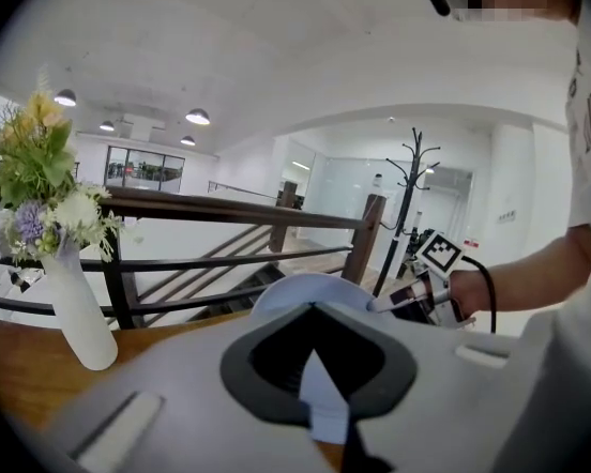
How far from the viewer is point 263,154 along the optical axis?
10.722ft

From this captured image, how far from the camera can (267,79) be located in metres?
2.41

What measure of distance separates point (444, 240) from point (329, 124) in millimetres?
2228

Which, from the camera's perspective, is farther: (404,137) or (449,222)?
(449,222)

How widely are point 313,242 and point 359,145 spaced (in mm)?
2663

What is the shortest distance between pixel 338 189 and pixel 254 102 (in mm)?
2969

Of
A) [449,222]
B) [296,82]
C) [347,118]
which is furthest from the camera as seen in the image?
[449,222]

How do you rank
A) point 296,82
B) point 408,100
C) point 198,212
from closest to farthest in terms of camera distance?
point 198,212
point 408,100
point 296,82

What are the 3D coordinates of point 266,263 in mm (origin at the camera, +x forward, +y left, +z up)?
(2479, 457, -425)

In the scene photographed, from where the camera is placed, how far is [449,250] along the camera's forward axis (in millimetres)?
194

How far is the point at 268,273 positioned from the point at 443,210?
5.12 m

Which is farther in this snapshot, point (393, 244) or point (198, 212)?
point (393, 244)

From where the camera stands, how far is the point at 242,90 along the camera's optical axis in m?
2.79

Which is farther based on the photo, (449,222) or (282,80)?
(449,222)

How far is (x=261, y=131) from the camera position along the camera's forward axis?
8.905 feet

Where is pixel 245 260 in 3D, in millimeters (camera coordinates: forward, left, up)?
(680, 214, -104)

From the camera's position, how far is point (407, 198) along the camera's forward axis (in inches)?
34.78

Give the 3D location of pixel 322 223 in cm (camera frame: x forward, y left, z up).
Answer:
(88.3, -15.2, 7.4)

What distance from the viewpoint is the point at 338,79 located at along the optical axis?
1425mm

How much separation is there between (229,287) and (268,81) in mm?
3912

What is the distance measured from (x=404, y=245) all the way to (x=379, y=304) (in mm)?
3034

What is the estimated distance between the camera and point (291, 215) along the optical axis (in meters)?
0.73

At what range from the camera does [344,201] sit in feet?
12.05
